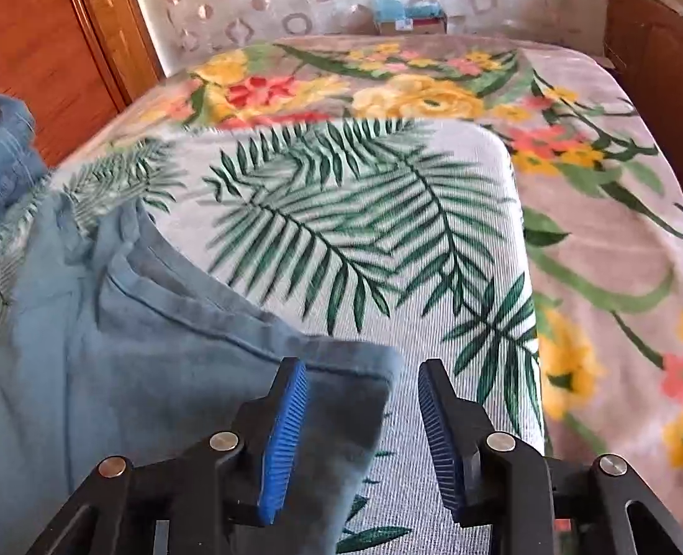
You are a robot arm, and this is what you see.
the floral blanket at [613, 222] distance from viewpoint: 49.4 cm
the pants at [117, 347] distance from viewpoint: 17.3 cm
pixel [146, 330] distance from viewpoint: 17.7 cm
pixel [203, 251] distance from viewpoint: 21.1 cm
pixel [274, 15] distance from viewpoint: 160.2 cm
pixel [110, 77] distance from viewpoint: 103.6 cm
